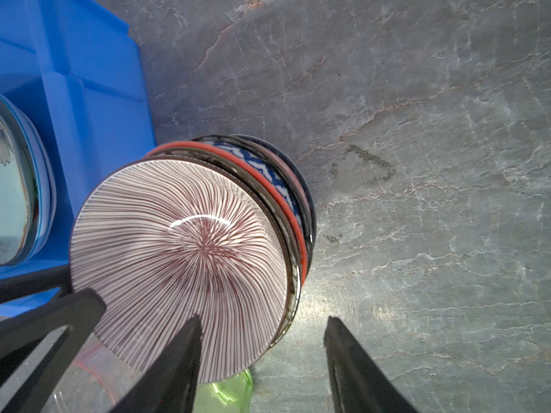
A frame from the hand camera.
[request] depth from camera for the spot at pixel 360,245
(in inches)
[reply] approx. 8.2 inches
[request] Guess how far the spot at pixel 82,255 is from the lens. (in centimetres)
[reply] approx. 11.9 centimetres
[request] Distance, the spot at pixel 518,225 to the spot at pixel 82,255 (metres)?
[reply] approx. 0.284 metres
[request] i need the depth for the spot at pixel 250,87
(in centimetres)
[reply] approx. 20.6 centimetres
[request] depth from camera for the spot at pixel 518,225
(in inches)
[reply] approx. 7.0 inches
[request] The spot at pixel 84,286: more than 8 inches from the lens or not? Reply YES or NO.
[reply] NO
